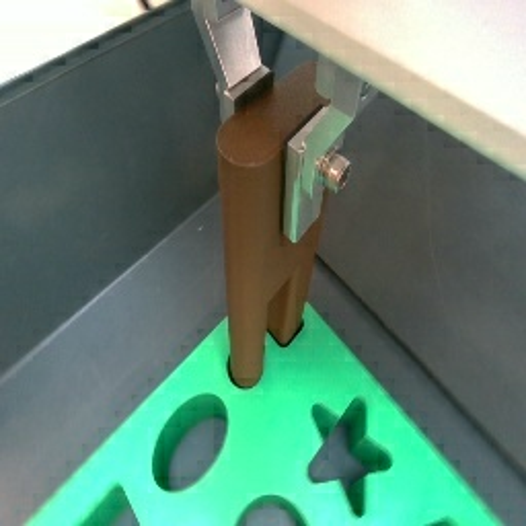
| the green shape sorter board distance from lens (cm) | 22 |
